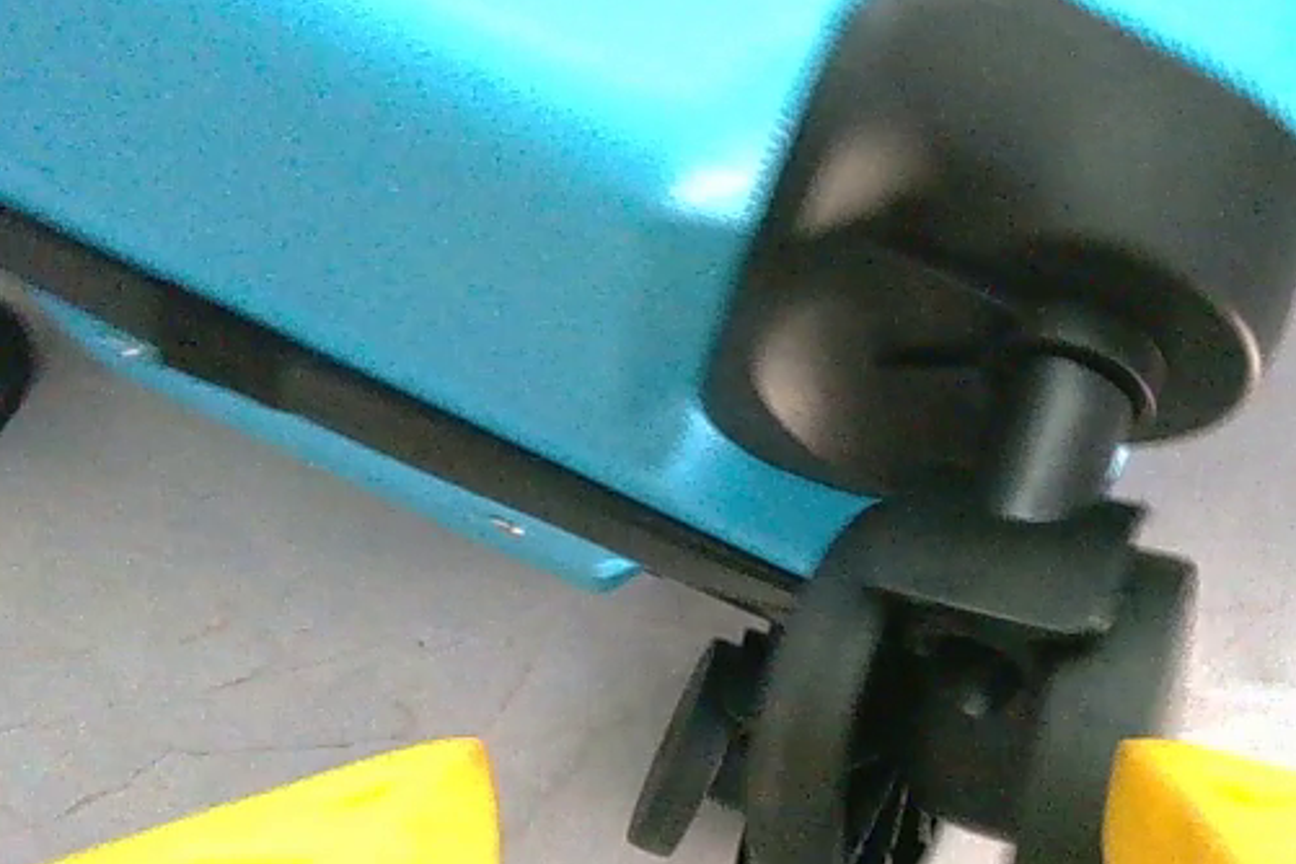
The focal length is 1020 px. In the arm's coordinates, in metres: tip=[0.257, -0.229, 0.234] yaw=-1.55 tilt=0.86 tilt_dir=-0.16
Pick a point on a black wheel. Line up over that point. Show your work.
Black wheel: pixel (836, 847)
Going straight down, the gripper lands at: (746, 802)
Offset right in the picture: about 0.012 m
Offset up in the picture: about -0.005 m
Picture right, in the arm's axes = (cos(yaw), sin(yaw)) = (cos(-1.55), sin(-1.55)) = (0.021, -1.000)
Picture up, in the arm's axes = (-sin(yaw), cos(yaw)) = (1.000, 0.021)
Move = offset right * picture right + offset up * picture up = 0.012 * (0.021, -1.000) + (-0.005) * (1.000, 0.021) = (-0.005, -0.012) m
Goal = tip + move = (0.257, -0.229) + (-0.005, -0.012) = (0.252, -0.241) m
Length of the move = sqrt((-0.005)^2 + (-0.012)^2) = 0.013 m
Lined up to begin with (within 0.02 m)? 0.013 < 0.02, so yes
